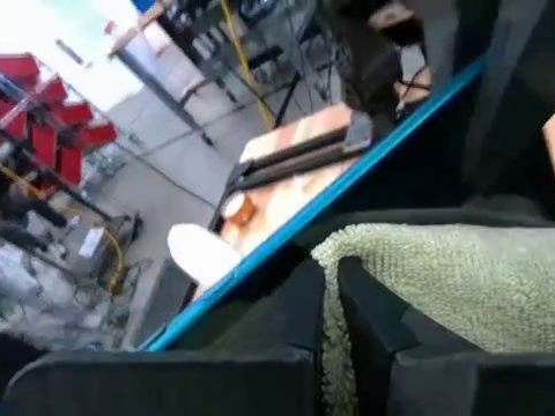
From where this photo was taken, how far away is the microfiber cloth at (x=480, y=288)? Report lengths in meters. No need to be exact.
0.10 meters from the camera.

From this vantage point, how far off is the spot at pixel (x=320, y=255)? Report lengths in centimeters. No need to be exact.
It's 10 centimeters away.

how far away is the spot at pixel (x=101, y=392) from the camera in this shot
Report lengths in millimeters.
Approximately 35 millimeters.

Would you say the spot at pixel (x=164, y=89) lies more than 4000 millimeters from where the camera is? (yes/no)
No.

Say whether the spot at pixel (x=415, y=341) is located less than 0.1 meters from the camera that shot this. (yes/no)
Yes.

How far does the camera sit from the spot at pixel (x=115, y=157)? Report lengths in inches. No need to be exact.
158 inches, roughly.

